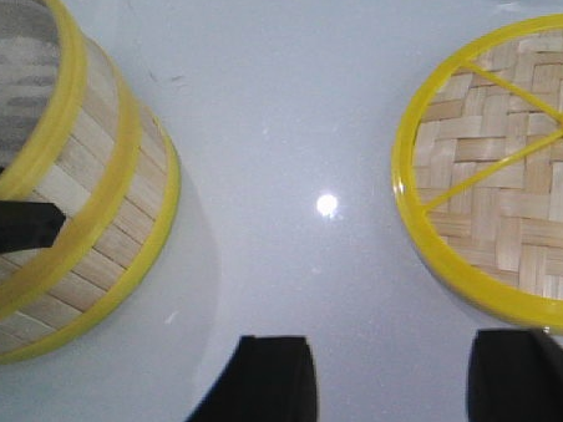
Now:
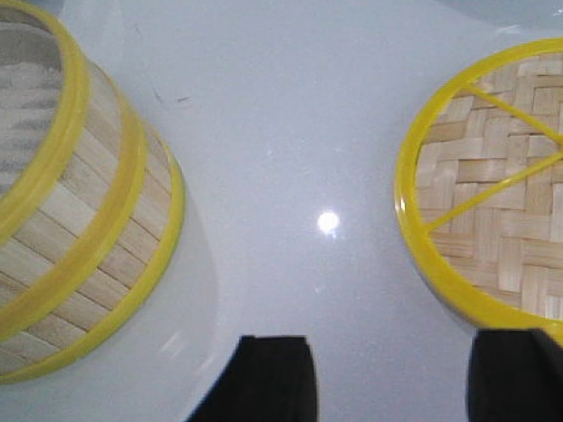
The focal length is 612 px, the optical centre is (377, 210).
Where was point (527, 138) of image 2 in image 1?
[527, 116]
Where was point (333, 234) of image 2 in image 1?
[330, 214]
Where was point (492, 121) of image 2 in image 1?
[491, 99]
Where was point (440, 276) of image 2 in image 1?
[438, 256]
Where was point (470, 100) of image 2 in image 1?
[469, 77]
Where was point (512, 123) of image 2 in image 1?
[511, 101]
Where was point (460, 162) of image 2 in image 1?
[458, 141]
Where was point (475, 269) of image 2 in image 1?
[473, 249]
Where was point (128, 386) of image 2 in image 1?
[125, 366]
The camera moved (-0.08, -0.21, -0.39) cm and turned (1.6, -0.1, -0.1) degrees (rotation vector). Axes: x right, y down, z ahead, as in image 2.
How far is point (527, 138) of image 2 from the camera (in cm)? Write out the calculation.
Same point in image 1: (527, 116)
Lens distortion: small
With the camera's turn undone = (527, 116) rotated by (-1.6, 0.1, 0.1) degrees = (528, 134)
Shift in y = 134 - 138 = -4 px, too small to triangulate
Estimated depth ≈ 37.3 cm
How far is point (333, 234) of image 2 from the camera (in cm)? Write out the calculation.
Same point in image 1: (330, 214)
Lens distortion: small
With the camera's turn undone = (330, 214) rotated by (-1.6, 0.1, 0.1) degrees = (331, 231)
Shift in y = 231 - 234 = -3 px, too small to triangulate
Estimated depth ≈ 40.8 cm
